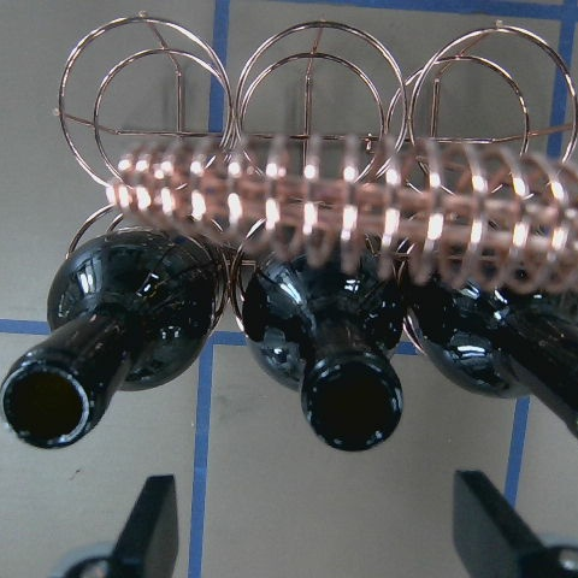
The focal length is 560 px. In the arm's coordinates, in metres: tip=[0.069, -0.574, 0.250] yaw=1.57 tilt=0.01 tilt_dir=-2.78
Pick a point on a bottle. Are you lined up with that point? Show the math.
Bottle: at (136, 294)
Where the gripper would land: (290, 341)
Gap right in the image ≈ -0.063 m
Gap up in the image ≈ 0.053 m
Image right, in the arm's axes = (cos(yaw), sin(yaw)) = (cos(1.57), sin(1.57)) = (0.001, 1.000)
Image up, in the arm's axes = (-sin(yaw), cos(yaw)) = (-1.000, 0.001)
Move = gap right × image right + gap up × image up = -0.063 × (0.001, 1.000) + 0.053 × (-1.000, 0.001) = (-0.053, -0.063) m
Goal = tip + move = (0.069, -0.574) + (-0.053, -0.063) = (0.016, -0.637) m
Length of the move = √((-0.053)² + (-0.063)²) = 0.082 m
Lined up (within 0.02 m)? 0.082 ≥ 0.02, so no
